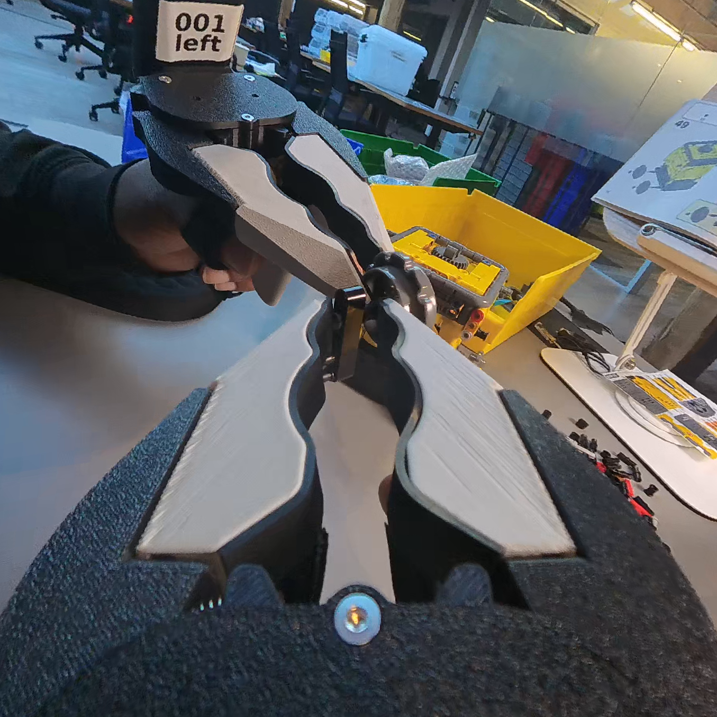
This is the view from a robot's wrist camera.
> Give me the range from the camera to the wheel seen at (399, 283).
0.149 m.
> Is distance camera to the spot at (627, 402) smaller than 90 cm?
Yes.
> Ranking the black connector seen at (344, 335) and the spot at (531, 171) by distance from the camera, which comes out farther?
The spot at (531, 171).
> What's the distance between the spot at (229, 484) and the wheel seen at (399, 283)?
0.097 m.
